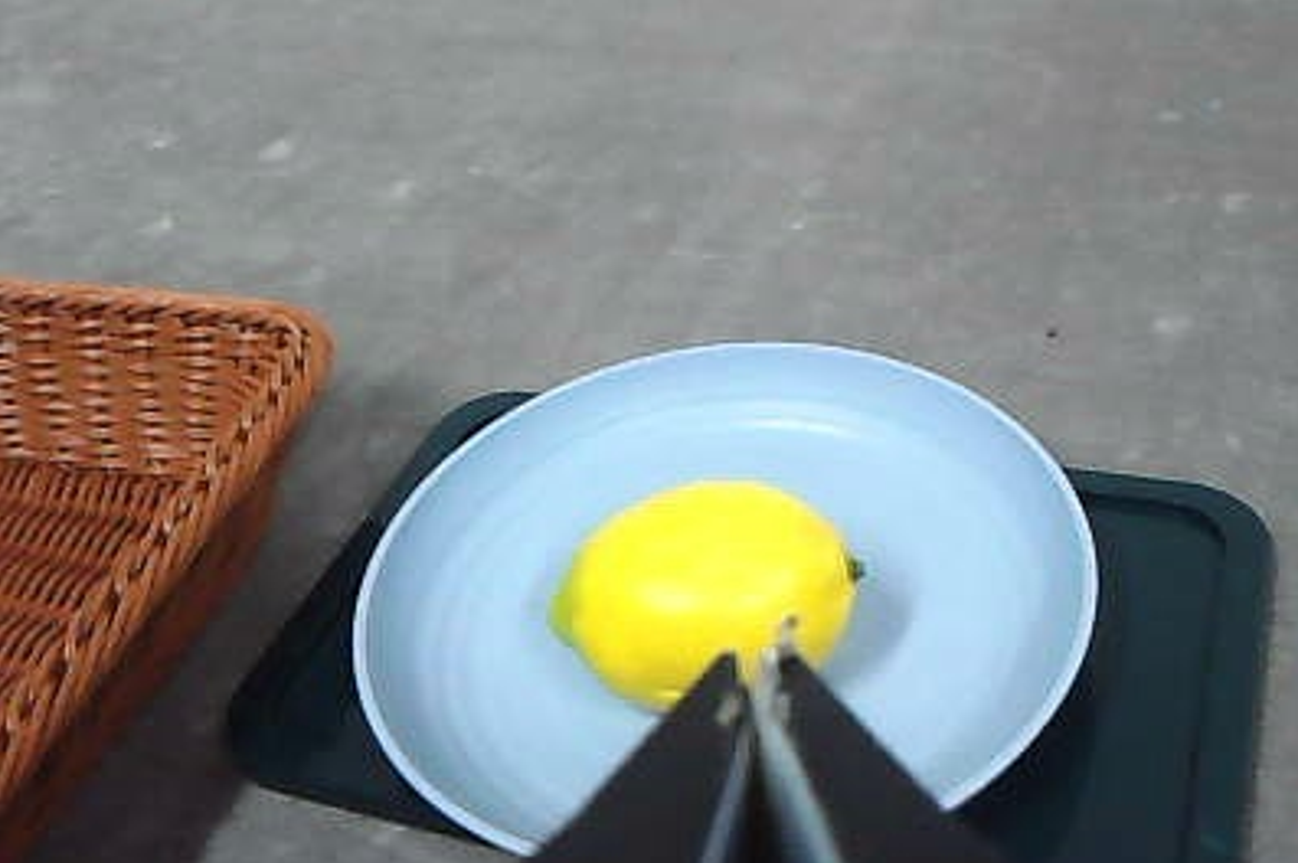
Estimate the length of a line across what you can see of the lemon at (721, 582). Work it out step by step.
True span ≈ 7.6 cm
Edges: (556, 631), (845, 547)
Span in the image = √((845 − 556)² + (631 − 547)²) = 301 px
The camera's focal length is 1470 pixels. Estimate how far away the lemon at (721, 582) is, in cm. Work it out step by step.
Distance from the camera = focal length × true span / span in the image = 1470 × 7.6 / 301 = 37.1 cm
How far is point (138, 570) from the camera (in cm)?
37.2
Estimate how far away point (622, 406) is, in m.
0.465
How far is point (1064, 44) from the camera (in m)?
0.692
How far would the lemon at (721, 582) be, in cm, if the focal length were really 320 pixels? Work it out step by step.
Distance from the camera = focal length × true span / span in the image = 320 × 7.6 / 301 = 8.1 cm
